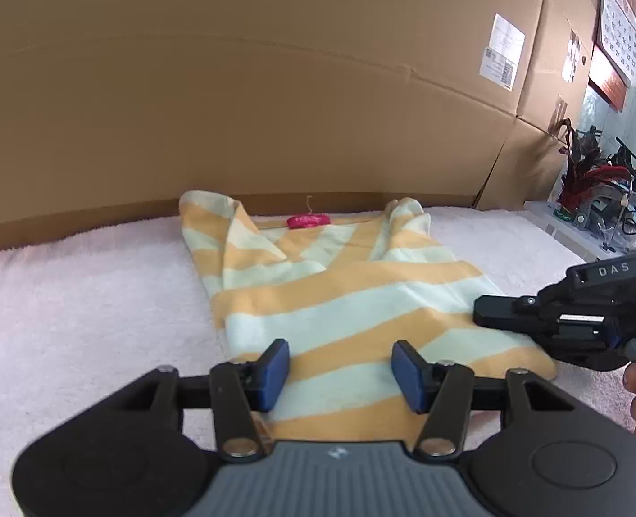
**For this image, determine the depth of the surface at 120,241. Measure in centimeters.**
24.2 centimeters

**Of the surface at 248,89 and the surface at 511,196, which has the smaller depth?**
the surface at 248,89

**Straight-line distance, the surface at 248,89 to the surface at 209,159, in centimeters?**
6.5 centimeters

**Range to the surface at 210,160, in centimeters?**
26.1 centimeters

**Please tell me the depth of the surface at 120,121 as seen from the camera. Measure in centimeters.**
20.3 centimeters

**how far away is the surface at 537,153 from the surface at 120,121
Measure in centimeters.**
59.8 centimeters

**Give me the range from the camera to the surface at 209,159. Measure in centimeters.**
26.0 centimeters

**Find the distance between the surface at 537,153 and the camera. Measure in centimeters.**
47.5 centimeters

